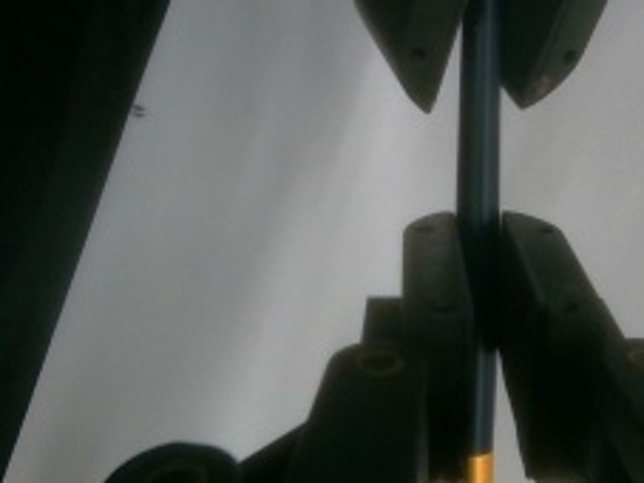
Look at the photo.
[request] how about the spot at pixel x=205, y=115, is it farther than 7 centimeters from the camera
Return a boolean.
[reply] True
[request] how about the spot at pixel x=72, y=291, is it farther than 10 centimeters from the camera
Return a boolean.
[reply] True
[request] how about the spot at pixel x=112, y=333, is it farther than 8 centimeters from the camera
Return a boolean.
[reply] True
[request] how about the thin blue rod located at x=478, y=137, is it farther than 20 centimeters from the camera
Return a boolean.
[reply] False
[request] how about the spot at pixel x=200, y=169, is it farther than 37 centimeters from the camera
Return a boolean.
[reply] False
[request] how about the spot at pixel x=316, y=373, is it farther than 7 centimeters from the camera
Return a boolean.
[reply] True
